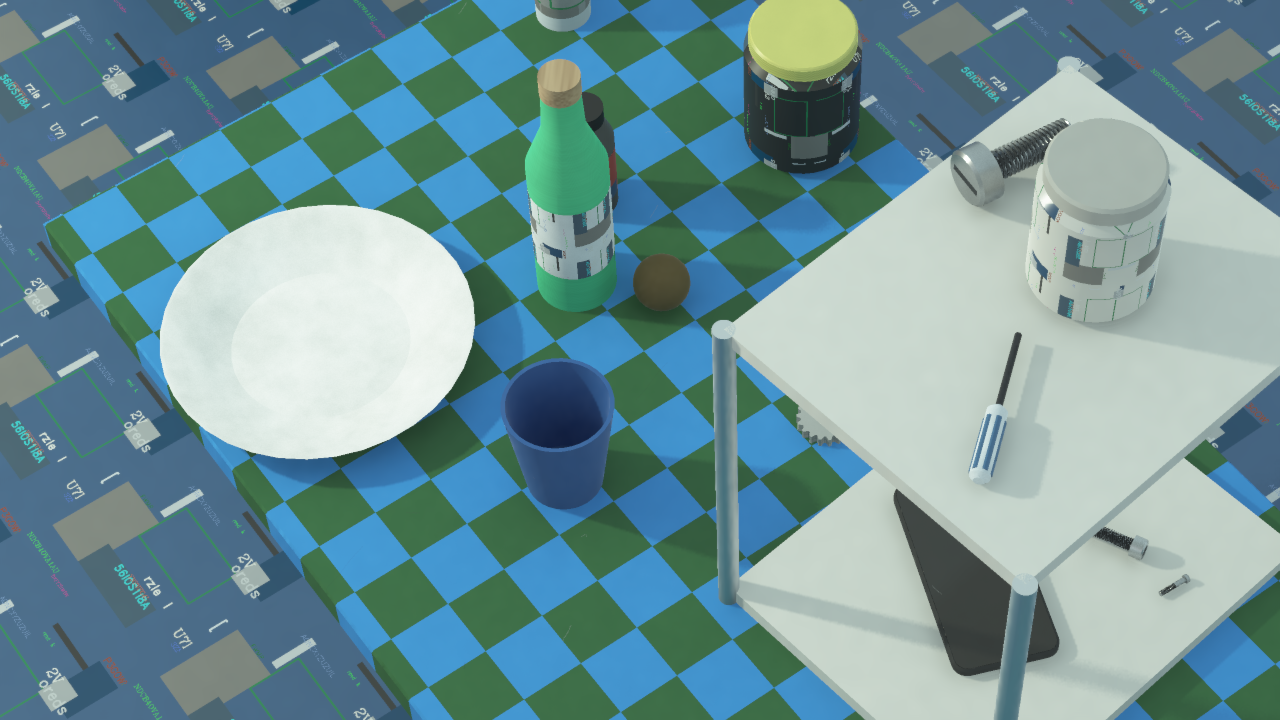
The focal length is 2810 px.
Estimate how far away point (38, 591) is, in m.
2.738
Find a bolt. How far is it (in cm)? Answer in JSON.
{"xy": [1125, 542], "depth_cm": 193.4}
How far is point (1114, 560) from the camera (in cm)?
193.8
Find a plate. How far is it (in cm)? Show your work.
Pixel: (317, 332)
Opposite edges: (160, 332), (473, 332)
Span in the image = 473 - 160 = 313 px
Actual span ≈ 23.2 cm
Distance = focal length * actual span / span in the image = 2810 * 23.2 / 313 = 208.3 cm
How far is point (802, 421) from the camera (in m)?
2.021
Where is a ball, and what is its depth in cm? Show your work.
Pixel: (661, 282)
Opposite edges: (633, 282), (689, 282)
Span in the image = 689 - 633 = 56 px
Actual span ≈ 4.1 cm
Distance = focal length * actual span / span in the image = 2810 * 4.1 / 56 = 205.7 cm
